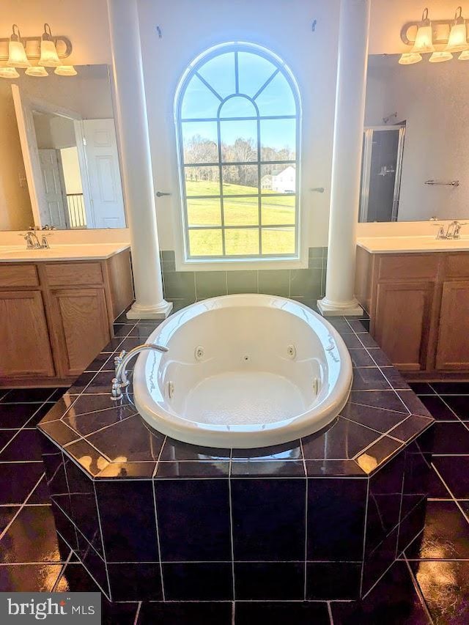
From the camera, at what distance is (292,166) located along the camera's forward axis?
9.93 feet

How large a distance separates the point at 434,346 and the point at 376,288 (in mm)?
542

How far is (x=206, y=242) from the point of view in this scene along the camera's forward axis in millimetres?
3205

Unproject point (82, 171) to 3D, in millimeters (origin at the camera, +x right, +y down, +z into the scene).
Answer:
(-1079, -1004, 2895)

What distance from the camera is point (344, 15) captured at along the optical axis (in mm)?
2324

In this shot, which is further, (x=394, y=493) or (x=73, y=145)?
(x=73, y=145)

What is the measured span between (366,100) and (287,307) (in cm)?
150

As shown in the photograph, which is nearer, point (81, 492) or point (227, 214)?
point (81, 492)

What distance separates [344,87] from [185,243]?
4.90 ft

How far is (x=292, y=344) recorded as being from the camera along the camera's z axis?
2.50m

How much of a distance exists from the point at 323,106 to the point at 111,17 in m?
1.42

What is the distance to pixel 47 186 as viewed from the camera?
2.91 metres

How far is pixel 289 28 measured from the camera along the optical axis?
271 cm

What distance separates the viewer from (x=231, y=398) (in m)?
2.28

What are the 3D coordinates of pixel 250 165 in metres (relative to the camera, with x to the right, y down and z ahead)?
(0.12, -1.10, 3.05)

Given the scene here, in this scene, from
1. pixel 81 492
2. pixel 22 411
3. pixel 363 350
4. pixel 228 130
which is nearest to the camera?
pixel 81 492

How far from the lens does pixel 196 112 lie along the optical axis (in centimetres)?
295

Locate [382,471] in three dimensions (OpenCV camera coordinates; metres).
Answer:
(0.45, 0.48, 1.23)

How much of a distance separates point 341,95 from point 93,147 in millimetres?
1693

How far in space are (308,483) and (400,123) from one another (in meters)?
2.59

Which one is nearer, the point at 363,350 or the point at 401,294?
the point at 363,350

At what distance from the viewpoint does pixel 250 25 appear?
271 cm

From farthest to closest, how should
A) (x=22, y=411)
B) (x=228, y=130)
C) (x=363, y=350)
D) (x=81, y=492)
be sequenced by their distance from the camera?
(x=228, y=130), (x=22, y=411), (x=363, y=350), (x=81, y=492)
